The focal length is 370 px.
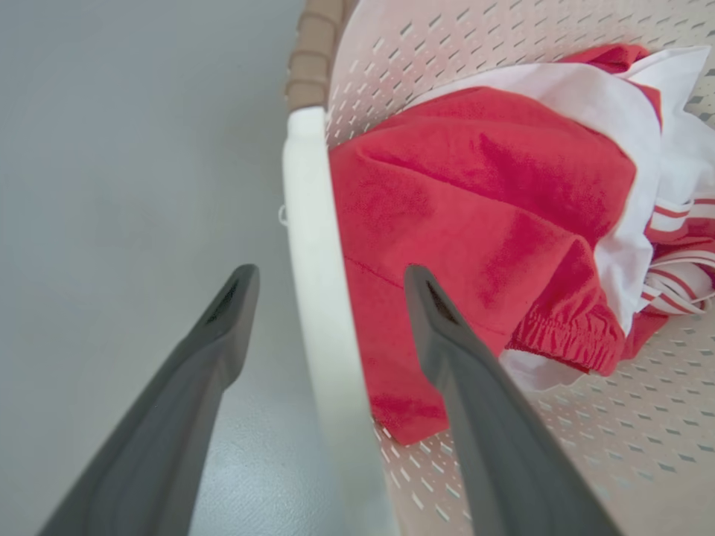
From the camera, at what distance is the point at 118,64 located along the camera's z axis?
0.648 feet

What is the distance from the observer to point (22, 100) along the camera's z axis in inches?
7.31

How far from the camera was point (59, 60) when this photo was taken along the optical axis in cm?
18.9

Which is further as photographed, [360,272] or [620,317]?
[620,317]

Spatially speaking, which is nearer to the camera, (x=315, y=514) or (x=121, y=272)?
(x=121, y=272)

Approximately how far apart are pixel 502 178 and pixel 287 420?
0.641 feet

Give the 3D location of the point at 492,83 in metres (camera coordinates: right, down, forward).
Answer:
(0.068, -0.093, 0.186)

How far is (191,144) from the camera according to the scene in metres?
0.213

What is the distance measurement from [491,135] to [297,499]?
0.250m

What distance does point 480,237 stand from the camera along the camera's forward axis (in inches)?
5.80

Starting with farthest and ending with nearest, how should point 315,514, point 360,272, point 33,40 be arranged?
point 315,514
point 33,40
point 360,272

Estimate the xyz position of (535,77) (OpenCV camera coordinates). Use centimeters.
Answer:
(8.8, -9.5, 18.4)

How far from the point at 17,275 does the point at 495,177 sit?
268 millimetres

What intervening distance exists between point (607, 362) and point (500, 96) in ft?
0.434

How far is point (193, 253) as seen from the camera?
219 millimetres

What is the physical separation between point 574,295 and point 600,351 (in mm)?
42

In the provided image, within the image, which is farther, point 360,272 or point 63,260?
point 63,260

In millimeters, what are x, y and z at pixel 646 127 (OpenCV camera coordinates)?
(135, -66, 178)

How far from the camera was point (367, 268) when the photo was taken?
14.2 centimetres

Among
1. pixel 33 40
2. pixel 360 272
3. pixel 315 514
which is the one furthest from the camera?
pixel 315 514

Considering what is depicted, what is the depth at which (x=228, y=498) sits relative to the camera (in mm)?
236

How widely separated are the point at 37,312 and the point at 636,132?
0.335 m

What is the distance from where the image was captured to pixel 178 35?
0.670ft
